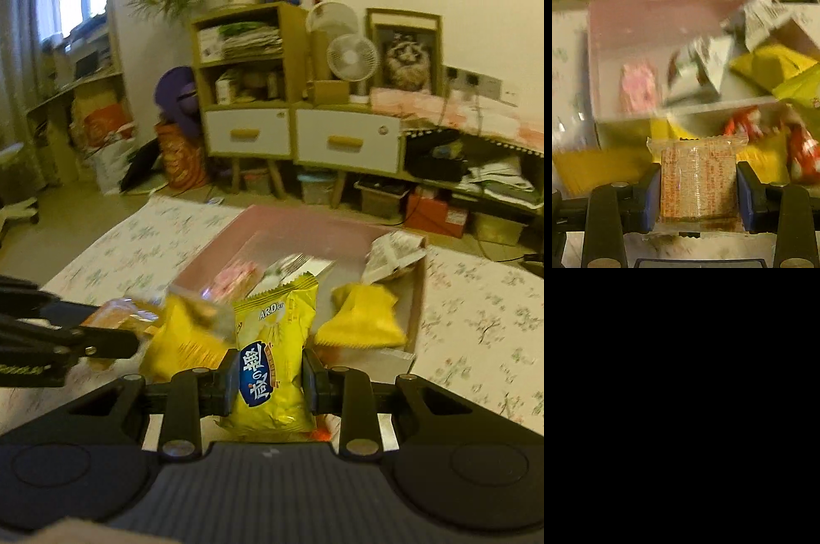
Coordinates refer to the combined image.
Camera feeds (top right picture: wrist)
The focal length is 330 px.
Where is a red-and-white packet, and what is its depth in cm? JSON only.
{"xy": [807, 153], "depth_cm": 27.3}
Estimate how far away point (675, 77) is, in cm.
32.2
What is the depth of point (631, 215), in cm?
10.0
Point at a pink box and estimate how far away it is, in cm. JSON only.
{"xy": [653, 25], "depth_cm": 42.5}
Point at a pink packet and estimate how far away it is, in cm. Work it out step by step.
Position in the image: (637, 86)
Opposite edges: (620, 90), (656, 87)
Apparent span = sqrt((656 - 620)**2 + (90 - 87)**2) = 36 px
Physical span ~ 3.4 cm
Distance from the camera = focal length * physical span / apparent span = 330 * 3.4 / 36 = 31.2 cm
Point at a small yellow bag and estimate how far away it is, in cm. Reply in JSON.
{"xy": [772, 62], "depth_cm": 33.0}
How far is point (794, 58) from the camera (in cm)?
31.8
